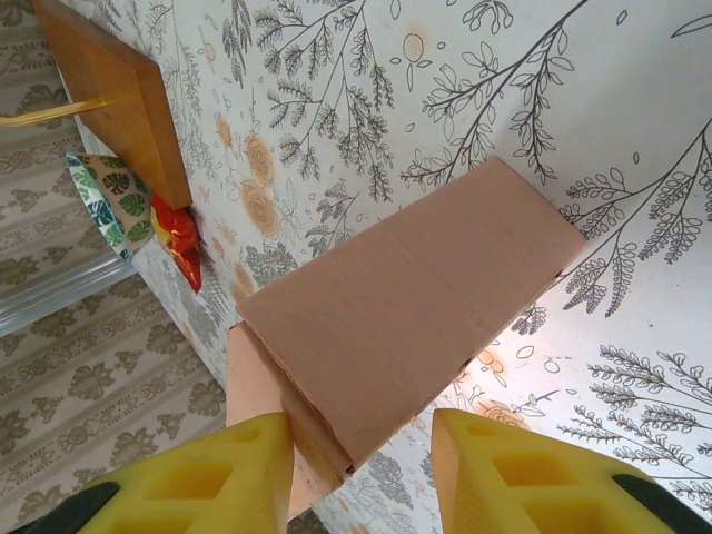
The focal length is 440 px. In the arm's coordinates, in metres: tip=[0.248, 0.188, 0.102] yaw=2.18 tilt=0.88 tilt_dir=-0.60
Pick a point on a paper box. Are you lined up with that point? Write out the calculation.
Paper box: pixel (357, 338)
Where the gripper would land if lowered straight down: (364, 432)
Offset right in the image ~ -0.010 m
Offset up in the image ~ 0.015 m
Image right, in the arm's axes = (cos(yaw), sin(yaw)) = (cos(2.18), sin(2.18)) = (-0.572, 0.820)
Image up, in the arm's axes = (-sin(yaw), cos(yaw)) = (-0.820, -0.572)
Move = offset right * image right + offset up * image up = -0.010 * (-0.572, 0.820) + 0.015 * (-0.820, -0.572) = (-0.007, -0.017) m
Target = tip + move = (0.248, 0.188) + (-0.007, -0.017) = (0.241, 0.171) m
Length of the move = sqrt((-0.007)**2 + (-0.017)**2) = 0.018 m
Lined up (within 0.02 m)? 0.018 < 0.02, so yes
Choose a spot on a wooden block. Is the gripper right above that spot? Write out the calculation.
Wooden block: pixel (100, 66)
Where the gripper would land if lowered straight down: (364, 432)
Offset right in the image ~ -0.367 m
Offset up in the image ~ -0.011 m (measured parallel to the ground, though from here the point appears above the landing spot)
Image right, in the arm's axes = (cos(yaw), sin(yaw)) = (cos(2.18), sin(2.18)) = (-0.572, 0.820)
Image up, in the arm's axes = (-sin(yaw), cos(yaw)) = (-0.820, -0.572)
Move = offset right * image right + offset up * image up = -0.367 * (-0.572, 0.820) + (-0.011) * (-0.820, -0.572) = (0.219, -0.295) m
Target = tip + move = (0.248, 0.188) + (0.219, -0.295) = (0.467, -0.107) m
Length of the move = sqrt(0.219**2 + (-0.295)**2) = 0.367 m
Lined up (within 0.02 m)? 0.367 >= 0.02, so no
